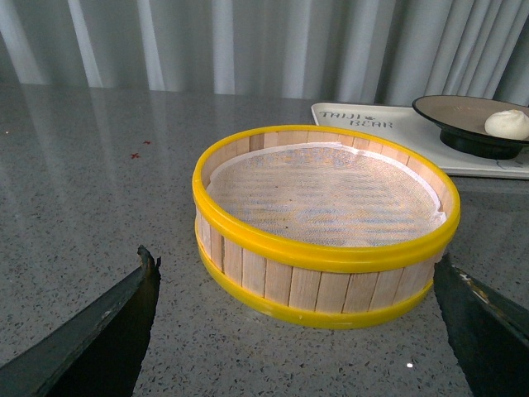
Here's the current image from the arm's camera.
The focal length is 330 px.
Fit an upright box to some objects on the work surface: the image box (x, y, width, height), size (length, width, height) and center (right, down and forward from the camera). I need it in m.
- round yellow wooden basket: [193, 125, 267, 203], [0.221, 0.214, 0.066], [0.049, 0.006, 0.303] m

